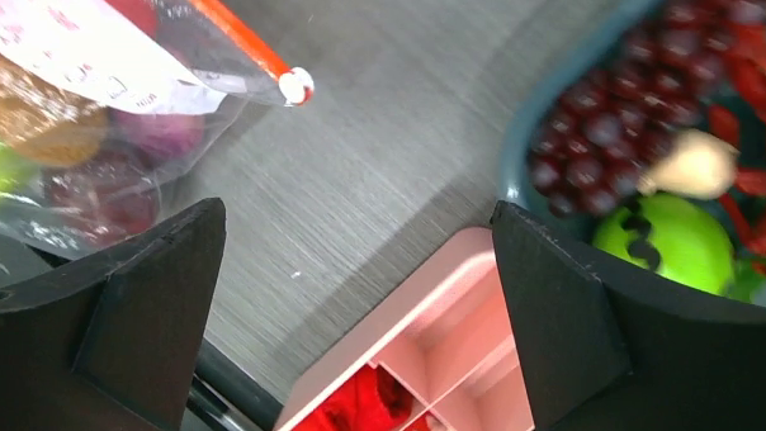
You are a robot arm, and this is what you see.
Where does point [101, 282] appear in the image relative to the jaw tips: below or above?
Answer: below
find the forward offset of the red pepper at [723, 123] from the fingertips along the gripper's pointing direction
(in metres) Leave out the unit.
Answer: 0.145
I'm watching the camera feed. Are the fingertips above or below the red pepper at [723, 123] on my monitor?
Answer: below
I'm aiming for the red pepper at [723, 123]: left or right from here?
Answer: right
